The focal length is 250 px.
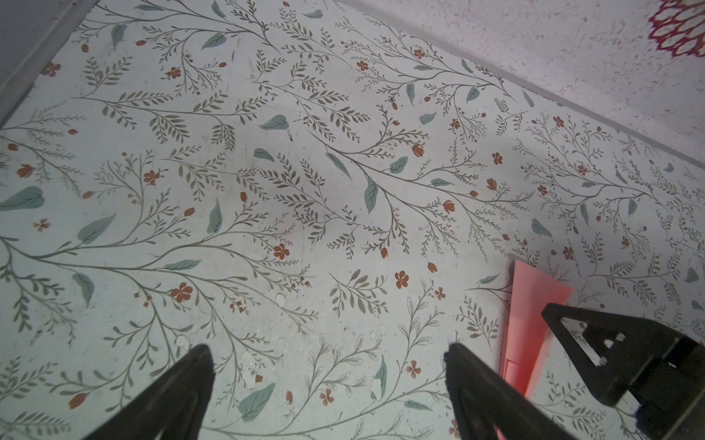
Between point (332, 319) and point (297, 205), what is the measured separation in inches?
4.37

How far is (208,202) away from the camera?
0.780 ft

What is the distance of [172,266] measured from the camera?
217 mm

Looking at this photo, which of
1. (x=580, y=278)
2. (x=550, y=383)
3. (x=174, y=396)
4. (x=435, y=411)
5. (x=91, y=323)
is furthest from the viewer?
(x=580, y=278)

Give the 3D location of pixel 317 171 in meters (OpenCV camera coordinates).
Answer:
(-0.016, -0.048, 0.270)

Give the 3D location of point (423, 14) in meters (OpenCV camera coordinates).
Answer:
(0.139, -0.288, 0.371)

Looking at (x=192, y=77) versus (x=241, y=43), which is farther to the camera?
(x=241, y=43)

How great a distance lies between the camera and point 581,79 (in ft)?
1.31

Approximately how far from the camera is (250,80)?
28.1 centimetres

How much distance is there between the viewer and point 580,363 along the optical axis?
20.0 cm

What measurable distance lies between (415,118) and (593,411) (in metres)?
0.36

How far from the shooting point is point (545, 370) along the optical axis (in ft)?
0.87

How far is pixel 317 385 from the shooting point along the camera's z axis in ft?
0.71

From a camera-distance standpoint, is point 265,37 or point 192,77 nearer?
point 192,77

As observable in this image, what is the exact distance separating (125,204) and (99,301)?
0.257ft

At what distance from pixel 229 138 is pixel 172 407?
0.24 meters

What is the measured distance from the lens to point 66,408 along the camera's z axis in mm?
179

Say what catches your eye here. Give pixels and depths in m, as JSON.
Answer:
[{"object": "plane", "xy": [530, 323], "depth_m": 0.268}]
